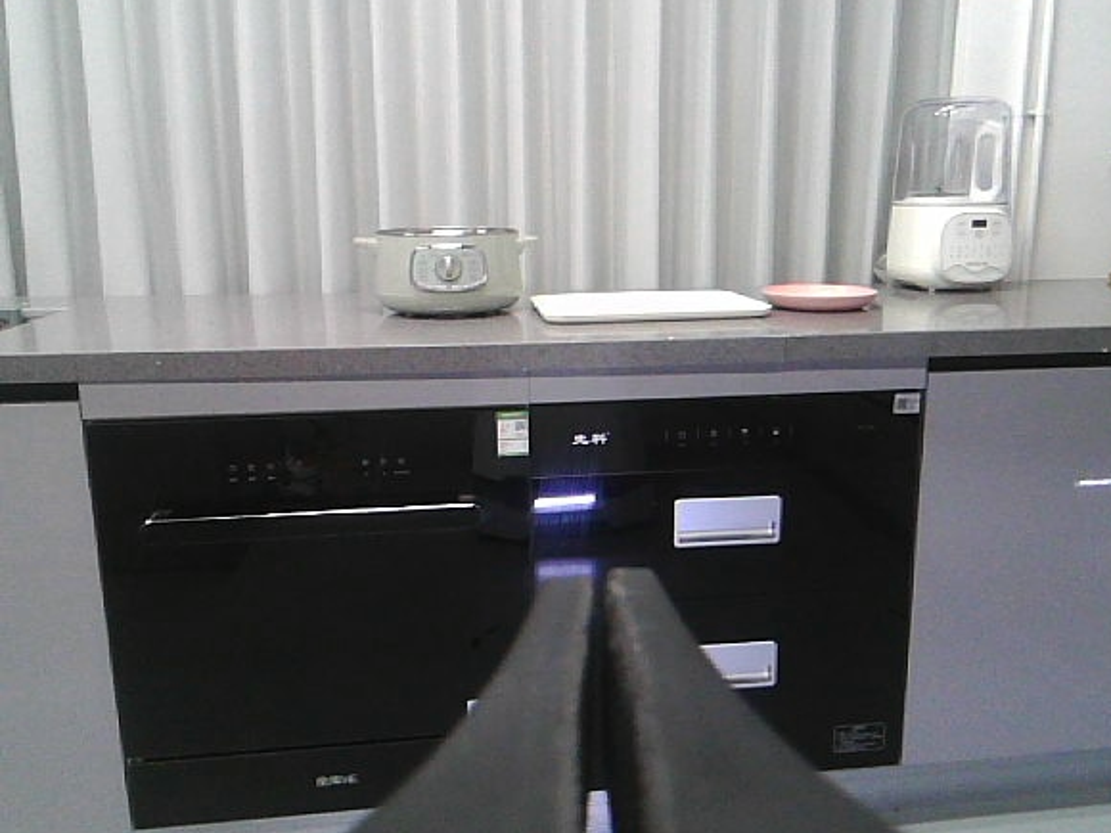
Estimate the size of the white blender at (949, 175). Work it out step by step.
Actual size: about 36.0 cm
Opposite edges: (949, 100), (949, 288)
Size in the image = 288 - 100 = 188 px
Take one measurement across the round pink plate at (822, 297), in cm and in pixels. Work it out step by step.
Actual size: about 17.8 cm
Opposite edges: (765, 297), (874, 297)
Size in the image = 874 - 765 = 109 px
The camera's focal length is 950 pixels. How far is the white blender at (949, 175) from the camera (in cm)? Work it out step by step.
Depth = focal length * actual size / size in the image = 950 * 36.0 / 188 = 181.9 cm
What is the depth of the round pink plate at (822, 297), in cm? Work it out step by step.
Depth = focal length * actual size / size in the image = 950 * 17.8 / 109 = 155.1 cm
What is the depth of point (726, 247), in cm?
197.7
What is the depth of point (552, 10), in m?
1.835
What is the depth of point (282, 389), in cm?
128.0
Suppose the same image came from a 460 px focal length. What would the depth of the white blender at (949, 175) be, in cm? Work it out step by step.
Depth = focal length * actual size / size in the image = 460 * 36.0 / 188 = 88.1 cm
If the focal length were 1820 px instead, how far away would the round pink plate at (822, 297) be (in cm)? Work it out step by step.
Depth = focal length * actual size / size in the image = 1820 * 17.8 / 109 = 297.2 cm
